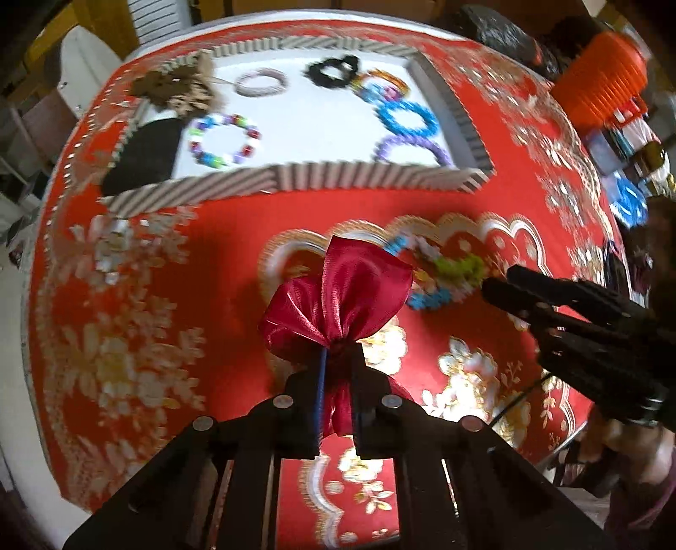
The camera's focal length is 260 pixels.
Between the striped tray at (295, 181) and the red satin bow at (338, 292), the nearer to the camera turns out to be the red satin bow.
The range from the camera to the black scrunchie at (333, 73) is 23.3cm.
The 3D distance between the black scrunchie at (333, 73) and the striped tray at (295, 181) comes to 18.6cm.
